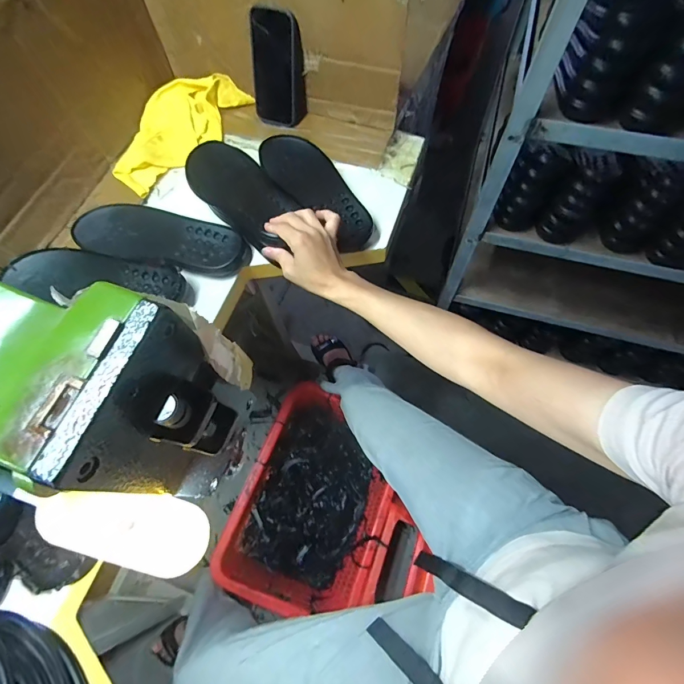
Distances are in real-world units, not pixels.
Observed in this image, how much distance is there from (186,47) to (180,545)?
88.0 centimetres

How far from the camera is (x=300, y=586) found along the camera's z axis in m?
1.03

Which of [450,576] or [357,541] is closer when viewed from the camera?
[450,576]

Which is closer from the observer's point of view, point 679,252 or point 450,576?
point 450,576

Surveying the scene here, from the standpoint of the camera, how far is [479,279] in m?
1.00

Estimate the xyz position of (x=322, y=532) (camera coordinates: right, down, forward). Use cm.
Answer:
(-5.4, 53.5, 103.3)

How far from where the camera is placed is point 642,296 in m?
0.90

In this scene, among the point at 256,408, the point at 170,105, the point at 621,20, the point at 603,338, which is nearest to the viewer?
the point at 621,20

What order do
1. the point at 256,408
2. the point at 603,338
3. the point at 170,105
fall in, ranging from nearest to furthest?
the point at 170,105 → the point at 603,338 → the point at 256,408

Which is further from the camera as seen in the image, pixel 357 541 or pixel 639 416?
pixel 357 541

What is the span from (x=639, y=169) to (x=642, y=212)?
7.9 cm

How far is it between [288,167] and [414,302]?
1.225 feet

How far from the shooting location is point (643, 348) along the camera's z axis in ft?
3.15

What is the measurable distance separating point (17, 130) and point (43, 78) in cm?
8.7

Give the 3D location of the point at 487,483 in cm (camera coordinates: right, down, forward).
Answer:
(20.7, 20.1, 52.2)

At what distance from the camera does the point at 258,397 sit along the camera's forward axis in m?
1.29

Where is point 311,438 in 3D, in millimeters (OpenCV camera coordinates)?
(-93, 295, 1123)

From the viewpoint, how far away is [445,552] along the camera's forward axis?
1.720ft

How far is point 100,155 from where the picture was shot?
661 mm

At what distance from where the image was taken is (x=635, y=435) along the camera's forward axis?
26.8cm

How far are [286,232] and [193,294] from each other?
0.19 meters

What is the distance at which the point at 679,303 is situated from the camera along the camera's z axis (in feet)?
2.80

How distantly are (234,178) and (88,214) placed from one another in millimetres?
259
